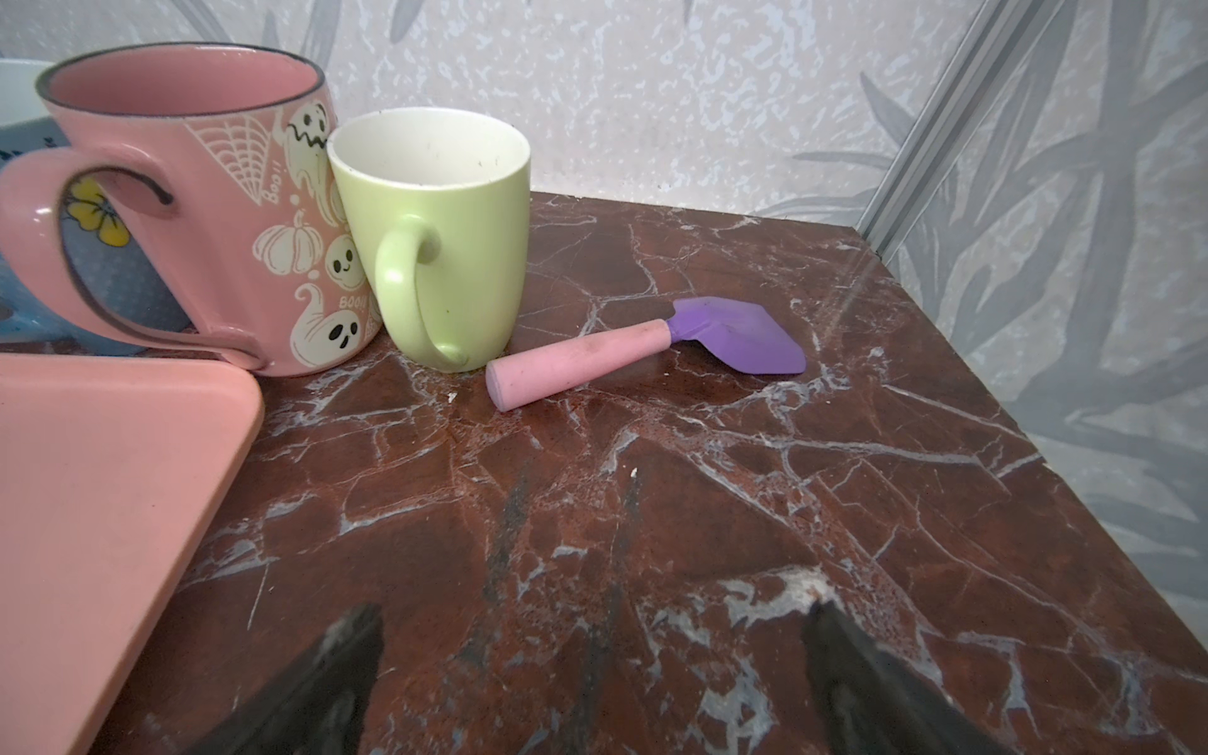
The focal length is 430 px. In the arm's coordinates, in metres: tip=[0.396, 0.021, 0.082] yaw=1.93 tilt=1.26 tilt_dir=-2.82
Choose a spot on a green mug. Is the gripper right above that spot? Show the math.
Green mug: at (438, 228)
Spot straight below the gripper: (561, 701)
Gap right in the picture ≈ -0.059 m
Gap up in the picture ≈ 0.126 m
Picture right, in the arm's axes = (cos(yaw), sin(yaw)) = (cos(1.93), sin(1.93)) = (-0.352, 0.936)
Picture up, in the arm's axes = (-sin(yaw), cos(yaw)) = (-0.936, -0.352)
Move = gap right · picture right + gap up · picture up = -0.059 · (-0.352, 0.936) + 0.126 · (-0.936, -0.352) = (-0.097, -0.100) m
Goal = tip + move = (0.396, 0.021) + (-0.097, -0.100) = (0.299, -0.079) m
Distance to move = √((-0.097)² + (-0.100)²) = 0.139 m
Lined up (within 0.02 m)? 0.139 ≥ 0.02, so no
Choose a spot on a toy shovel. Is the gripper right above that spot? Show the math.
Toy shovel: at (640, 346)
Spot straight below the gripper: (561, 701)
Gap right in the picture ≈ 0.036 m
Gap up in the picture ≈ 0.146 m
Picture right, in the arm's axes = (cos(yaw), sin(yaw)) = (cos(1.93), sin(1.93)) = (-0.352, 0.936)
Picture up, in the arm's axes = (-sin(yaw), cos(yaw)) = (-0.936, -0.352)
Move = gap right · picture right + gap up · picture up = 0.036 · (-0.352, 0.936) + 0.146 · (-0.936, -0.352) = (-0.149, -0.018) m
Goal = tip + move = (0.396, 0.021) + (-0.149, -0.018) = (0.247, 0.003) m
Distance to move = √((-0.149)² + (-0.018)²) = 0.150 m
Lined up (within 0.02 m)? 0.150 ≥ 0.02, so no
